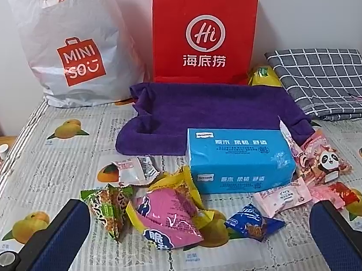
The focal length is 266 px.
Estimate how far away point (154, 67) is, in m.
0.584
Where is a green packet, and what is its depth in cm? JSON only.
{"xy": [110, 207], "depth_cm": 29.5}
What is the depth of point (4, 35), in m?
0.554
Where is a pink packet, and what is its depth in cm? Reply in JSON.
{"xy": [168, 215], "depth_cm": 27.3}
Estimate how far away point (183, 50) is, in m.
0.565
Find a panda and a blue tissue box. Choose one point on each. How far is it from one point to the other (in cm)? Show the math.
Panda: at (323, 163), depth: about 39.4 cm
Blue tissue box: at (239, 160), depth: about 35.9 cm
Offset in the image plane: about 14.6 cm
Depth offset = 39.4 - 35.9 = 3.5 cm
Distance = sqrt(offset in the image plane^2 + depth offset^2) = sqrt(14.6^2 + 3.5^2) = 15.0 cm
